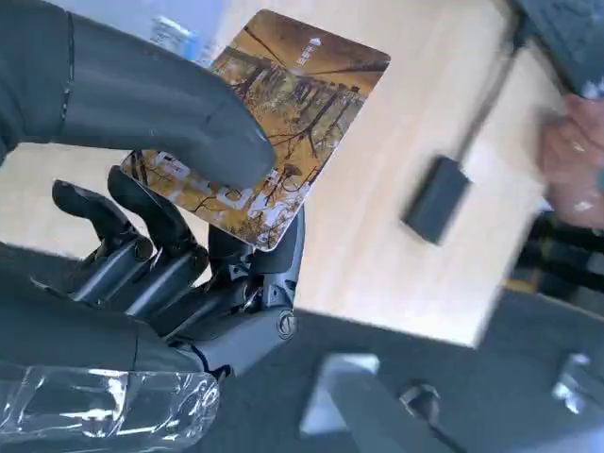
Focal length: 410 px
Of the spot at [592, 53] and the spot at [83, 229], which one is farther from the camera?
The spot at [592, 53]
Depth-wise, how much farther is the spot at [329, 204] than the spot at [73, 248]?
9.9 cm
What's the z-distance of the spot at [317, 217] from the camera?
30.1 cm
